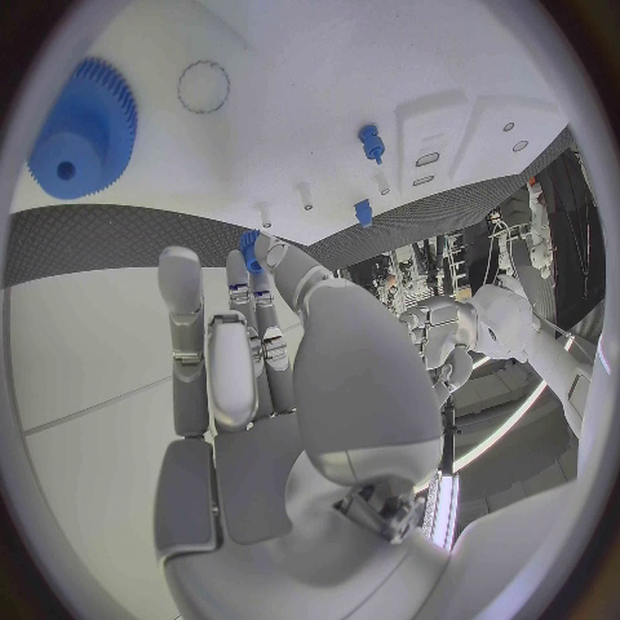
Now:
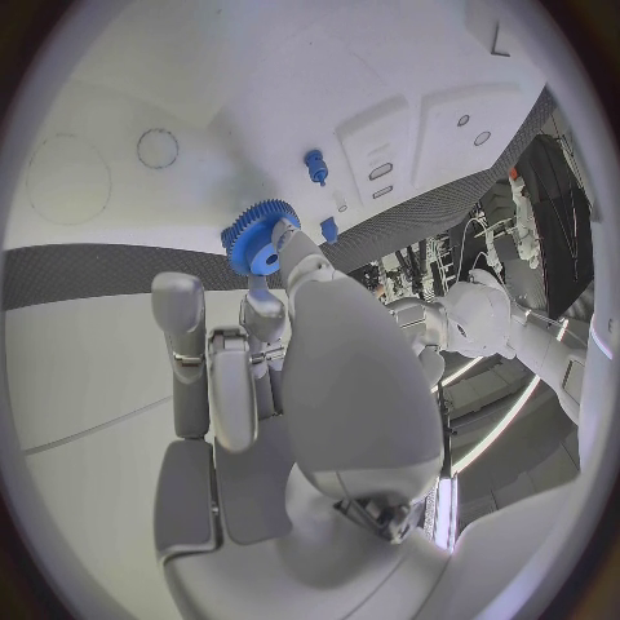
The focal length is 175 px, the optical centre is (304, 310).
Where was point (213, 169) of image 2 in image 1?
[264, 125]
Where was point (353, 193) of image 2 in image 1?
[394, 177]
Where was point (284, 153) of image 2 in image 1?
[343, 121]
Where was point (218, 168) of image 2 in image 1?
[270, 125]
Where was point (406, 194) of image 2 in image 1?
[442, 186]
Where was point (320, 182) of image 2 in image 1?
[376, 159]
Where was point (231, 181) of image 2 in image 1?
[280, 143]
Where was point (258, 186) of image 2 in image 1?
[307, 154]
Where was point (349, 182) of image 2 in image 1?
[394, 166]
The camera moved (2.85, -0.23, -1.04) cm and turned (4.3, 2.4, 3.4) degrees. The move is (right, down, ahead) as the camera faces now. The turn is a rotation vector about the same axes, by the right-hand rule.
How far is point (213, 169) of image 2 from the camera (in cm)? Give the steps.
Match in image 1: (264, 125)
Lens distortion: too large to triangulate
Depth by eye ~ 9.1 cm
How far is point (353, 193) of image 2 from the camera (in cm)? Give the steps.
Match in image 1: (394, 177)
Lens distortion: too large to triangulate
Depth by eye ~ 17.2 cm
